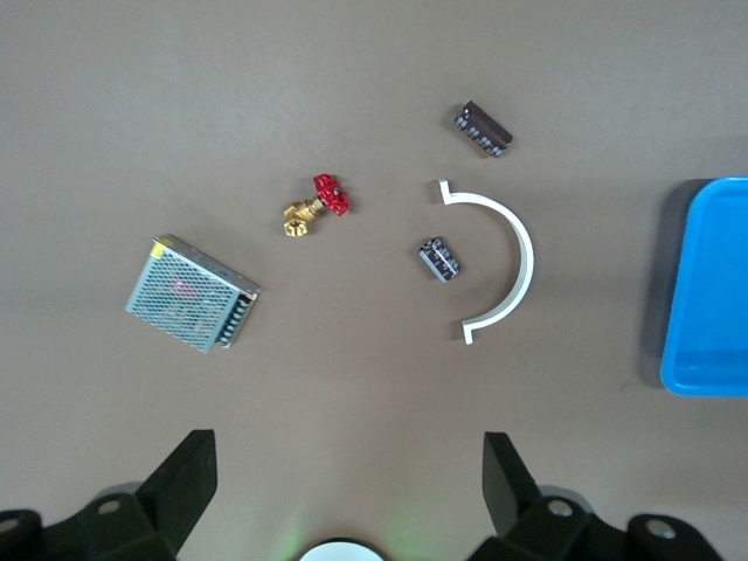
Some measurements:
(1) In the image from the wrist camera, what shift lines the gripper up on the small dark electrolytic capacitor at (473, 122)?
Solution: Correction is 111 mm to the right and 206 mm up.
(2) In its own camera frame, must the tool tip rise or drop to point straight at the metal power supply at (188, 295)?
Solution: Up, as the camera sees it.
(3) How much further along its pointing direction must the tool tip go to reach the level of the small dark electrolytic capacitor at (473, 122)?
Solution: 331 mm forward.
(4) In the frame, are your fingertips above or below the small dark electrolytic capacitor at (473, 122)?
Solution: The fingertips appear below the small dark electrolytic capacitor at (473, 122) in the frame.
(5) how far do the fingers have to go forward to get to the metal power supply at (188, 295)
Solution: About 378 mm along the axis.
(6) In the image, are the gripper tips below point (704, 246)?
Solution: Yes.
